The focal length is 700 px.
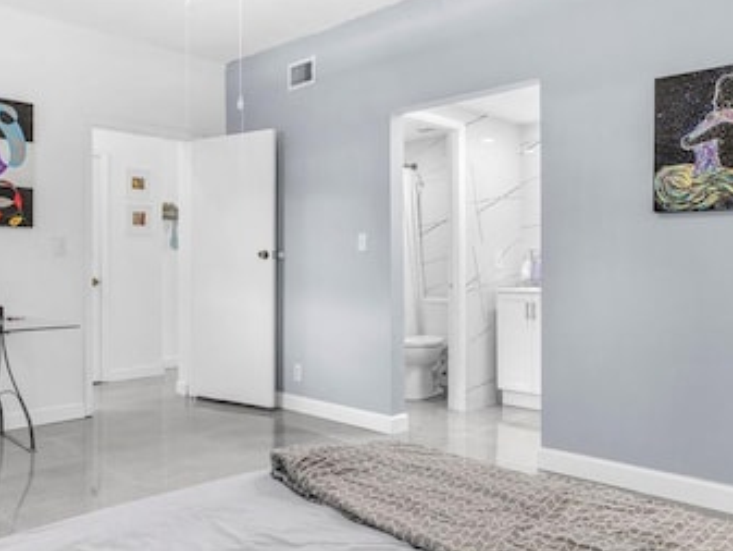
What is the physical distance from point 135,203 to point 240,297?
219 centimetres

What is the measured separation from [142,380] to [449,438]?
141 inches

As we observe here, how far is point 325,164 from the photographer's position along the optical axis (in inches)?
195

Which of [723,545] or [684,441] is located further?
[684,441]

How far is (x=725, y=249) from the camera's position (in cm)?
299

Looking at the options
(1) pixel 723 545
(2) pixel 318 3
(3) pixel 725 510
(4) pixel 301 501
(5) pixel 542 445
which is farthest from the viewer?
(2) pixel 318 3

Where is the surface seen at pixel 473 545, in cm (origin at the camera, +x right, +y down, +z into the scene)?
(22, 55, 142)

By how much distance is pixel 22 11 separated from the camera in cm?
455

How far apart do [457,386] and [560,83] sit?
7.84 feet

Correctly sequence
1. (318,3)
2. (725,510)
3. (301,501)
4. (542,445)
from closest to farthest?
(301,501), (725,510), (542,445), (318,3)

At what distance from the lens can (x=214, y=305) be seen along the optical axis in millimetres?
5444

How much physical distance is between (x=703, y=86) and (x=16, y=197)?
4029 mm

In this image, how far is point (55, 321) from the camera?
4.74m

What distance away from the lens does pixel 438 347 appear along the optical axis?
549cm

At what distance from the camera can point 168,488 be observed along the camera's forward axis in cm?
331

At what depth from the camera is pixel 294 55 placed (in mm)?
5154

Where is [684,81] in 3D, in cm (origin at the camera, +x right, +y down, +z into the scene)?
(142, -86, 308)

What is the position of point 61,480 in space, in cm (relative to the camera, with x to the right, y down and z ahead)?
(-151, 102, 349)

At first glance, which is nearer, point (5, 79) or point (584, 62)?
point (584, 62)

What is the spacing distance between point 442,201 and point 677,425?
3011 mm

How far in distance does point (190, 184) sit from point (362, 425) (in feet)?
7.84

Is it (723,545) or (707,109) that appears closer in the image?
(723,545)

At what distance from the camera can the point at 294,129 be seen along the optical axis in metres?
5.17
